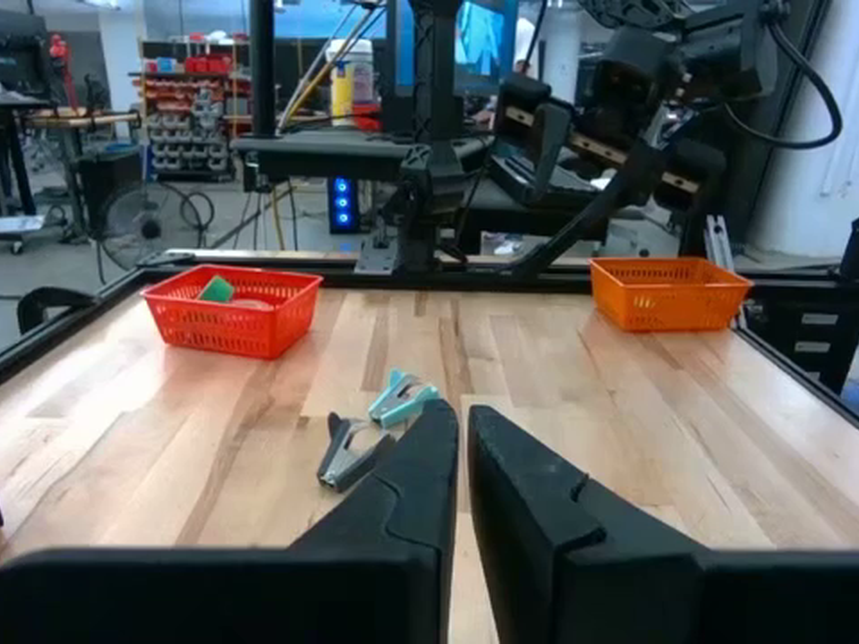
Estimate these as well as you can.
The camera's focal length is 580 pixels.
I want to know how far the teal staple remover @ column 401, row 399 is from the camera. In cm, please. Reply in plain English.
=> The teal staple remover @ column 401, row 399 appears at a camera distance of 47.6 centimetres.
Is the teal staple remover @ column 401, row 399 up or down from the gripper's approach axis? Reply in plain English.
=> For pointing at the teal staple remover @ column 401, row 399, the required vertical shift in gripper coordinates is down.
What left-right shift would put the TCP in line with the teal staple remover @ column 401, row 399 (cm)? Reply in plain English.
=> The off-center distance of the teal staple remover @ column 401, row 399 from the gripper centerline is 1.8 centimetres left.
